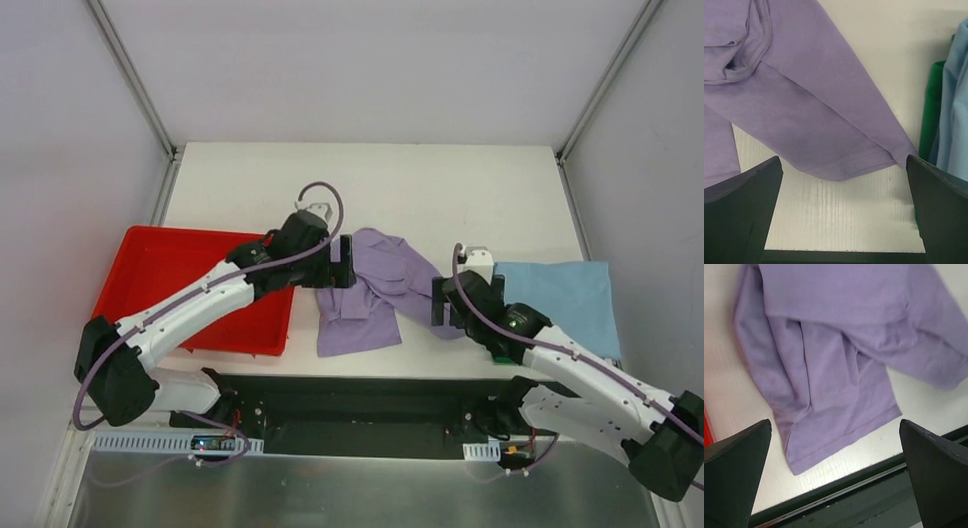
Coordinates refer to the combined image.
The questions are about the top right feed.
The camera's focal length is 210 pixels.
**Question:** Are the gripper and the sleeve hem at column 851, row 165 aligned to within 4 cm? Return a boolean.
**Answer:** False

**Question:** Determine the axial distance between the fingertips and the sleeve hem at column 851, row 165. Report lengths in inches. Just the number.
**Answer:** 2.0

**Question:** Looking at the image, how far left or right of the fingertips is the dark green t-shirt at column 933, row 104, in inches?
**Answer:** 3.8 to the right

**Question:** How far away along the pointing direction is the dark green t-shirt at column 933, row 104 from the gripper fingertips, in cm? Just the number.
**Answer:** 9.4

